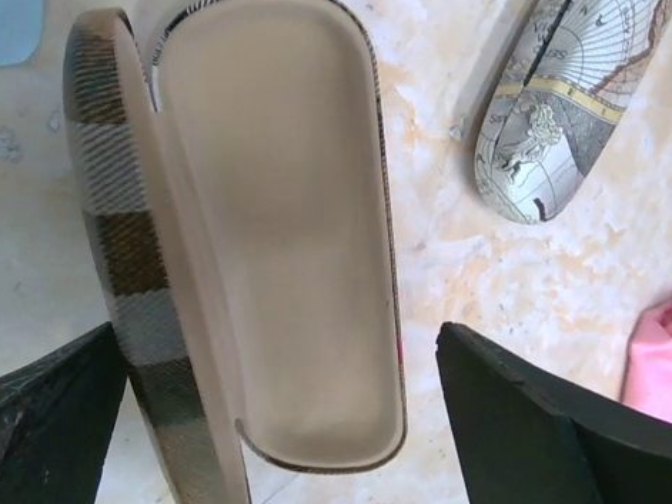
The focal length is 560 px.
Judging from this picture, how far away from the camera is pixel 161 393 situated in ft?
0.308

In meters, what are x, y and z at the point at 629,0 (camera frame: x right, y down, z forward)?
(0.112, -0.096, 0.220)

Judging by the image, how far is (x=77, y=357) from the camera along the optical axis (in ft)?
0.364

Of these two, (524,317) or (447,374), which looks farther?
(524,317)

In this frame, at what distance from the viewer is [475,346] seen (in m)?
0.126

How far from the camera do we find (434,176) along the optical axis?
0.236 meters

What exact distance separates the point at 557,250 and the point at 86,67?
0.915ft

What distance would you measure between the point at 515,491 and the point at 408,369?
0.160 m

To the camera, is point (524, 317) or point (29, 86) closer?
point (29, 86)

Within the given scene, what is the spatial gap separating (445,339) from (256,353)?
0.064 meters

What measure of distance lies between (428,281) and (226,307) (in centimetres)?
11.0

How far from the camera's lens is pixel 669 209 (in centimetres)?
38.5

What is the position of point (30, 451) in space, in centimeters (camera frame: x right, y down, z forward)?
(-5.1, 3.3, 8.9)

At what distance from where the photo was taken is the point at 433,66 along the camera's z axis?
0.220 metres

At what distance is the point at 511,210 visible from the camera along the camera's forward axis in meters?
0.235

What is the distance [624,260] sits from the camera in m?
0.364

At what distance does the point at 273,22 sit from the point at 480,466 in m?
0.120

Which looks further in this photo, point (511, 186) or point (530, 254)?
point (530, 254)

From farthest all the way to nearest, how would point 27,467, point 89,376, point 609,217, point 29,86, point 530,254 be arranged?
point 609,217
point 530,254
point 29,86
point 89,376
point 27,467

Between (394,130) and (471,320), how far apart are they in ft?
0.368

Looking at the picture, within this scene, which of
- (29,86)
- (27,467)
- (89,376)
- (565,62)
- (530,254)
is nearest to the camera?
(27,467)

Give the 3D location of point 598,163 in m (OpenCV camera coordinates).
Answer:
(0.143, -0.048, 0.313)

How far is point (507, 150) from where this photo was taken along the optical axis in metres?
0.219
